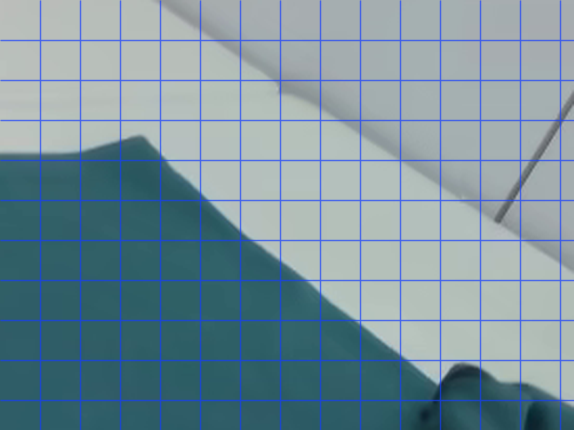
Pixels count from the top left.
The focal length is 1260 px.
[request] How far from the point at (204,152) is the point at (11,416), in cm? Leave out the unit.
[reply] 37.9
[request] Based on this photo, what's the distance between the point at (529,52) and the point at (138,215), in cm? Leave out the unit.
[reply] 41.1
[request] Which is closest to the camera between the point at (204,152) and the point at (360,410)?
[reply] point at (360,410)
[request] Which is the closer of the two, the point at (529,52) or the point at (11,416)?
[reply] point at (11,416)
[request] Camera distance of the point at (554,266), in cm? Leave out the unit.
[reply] 93.0
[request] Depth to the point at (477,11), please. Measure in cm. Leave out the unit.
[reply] 96.4
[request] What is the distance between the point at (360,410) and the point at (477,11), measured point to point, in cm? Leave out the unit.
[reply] 47.1
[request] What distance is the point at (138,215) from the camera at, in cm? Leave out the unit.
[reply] 64.5
